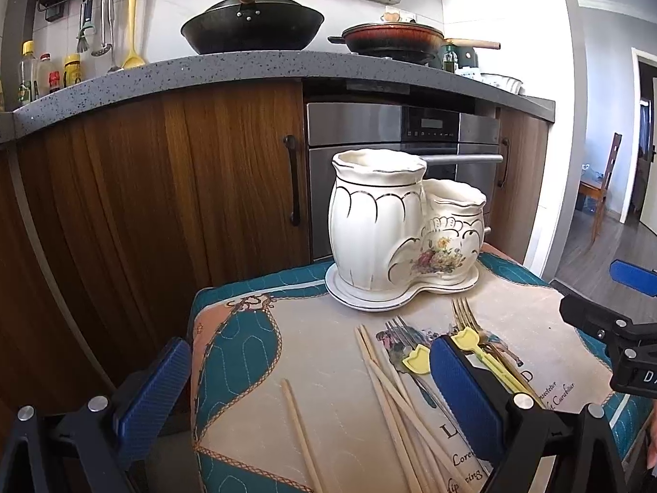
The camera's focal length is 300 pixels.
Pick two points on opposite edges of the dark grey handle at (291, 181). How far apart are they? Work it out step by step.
True span ≈ 15.2 cm
Opposite edges: (289, 134), (294, 226)
Span in pixels = √((294 - 289)² + (226 - 134)²) = 92 px
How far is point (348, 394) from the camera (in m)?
0.214
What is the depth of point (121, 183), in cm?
35.9
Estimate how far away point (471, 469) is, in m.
0.141
